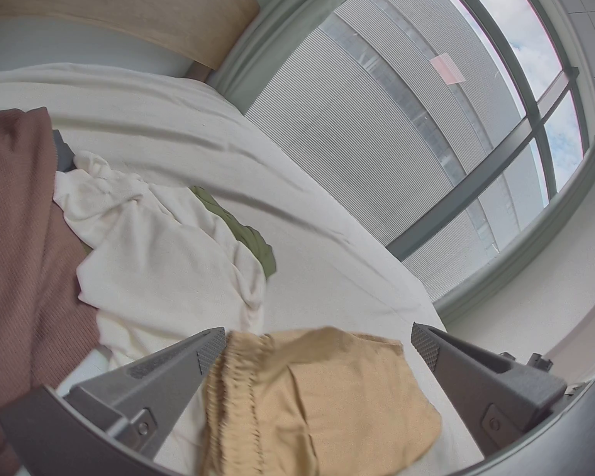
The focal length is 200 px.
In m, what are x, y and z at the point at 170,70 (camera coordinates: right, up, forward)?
(-0.533, 0.665, 0.572)

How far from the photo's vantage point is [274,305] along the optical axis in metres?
0.270

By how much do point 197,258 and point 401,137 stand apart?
1238 mm

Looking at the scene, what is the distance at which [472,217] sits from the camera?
1.143 meters

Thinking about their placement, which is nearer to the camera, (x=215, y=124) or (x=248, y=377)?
(x=248, y=377)

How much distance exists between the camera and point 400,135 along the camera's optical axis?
3.243 ft

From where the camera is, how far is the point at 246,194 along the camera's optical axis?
0.395 m

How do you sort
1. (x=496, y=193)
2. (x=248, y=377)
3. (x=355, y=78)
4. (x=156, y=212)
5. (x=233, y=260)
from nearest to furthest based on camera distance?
1. (x=248, y=377)
2. (x=156, y=212)
3. (x=233, y=260)
4. (x=355, y=78)
5. (x=496, y=193)

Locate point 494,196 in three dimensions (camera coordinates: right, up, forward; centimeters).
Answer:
(142.3, 29.1, 102.3)

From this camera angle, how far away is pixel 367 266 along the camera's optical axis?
2.156ft

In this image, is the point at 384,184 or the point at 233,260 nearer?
the point at 233,260

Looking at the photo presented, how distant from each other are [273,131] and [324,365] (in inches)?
43.65

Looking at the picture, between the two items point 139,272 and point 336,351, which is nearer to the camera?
point 139,272

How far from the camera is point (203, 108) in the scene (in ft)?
1.797

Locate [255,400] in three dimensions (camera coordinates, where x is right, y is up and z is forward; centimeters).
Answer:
(-3.3, -11.8, 12.0)

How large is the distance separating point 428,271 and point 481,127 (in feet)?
3.731

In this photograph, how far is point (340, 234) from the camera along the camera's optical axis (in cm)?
68.6

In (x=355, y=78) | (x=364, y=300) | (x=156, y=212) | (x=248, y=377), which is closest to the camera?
(x=248, y=377)

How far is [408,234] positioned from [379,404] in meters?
1.295

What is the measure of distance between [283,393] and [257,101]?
3.977 ft

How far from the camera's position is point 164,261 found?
0.495 feet

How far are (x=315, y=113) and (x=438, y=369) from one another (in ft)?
3.827

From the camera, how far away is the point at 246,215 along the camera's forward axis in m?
0.362
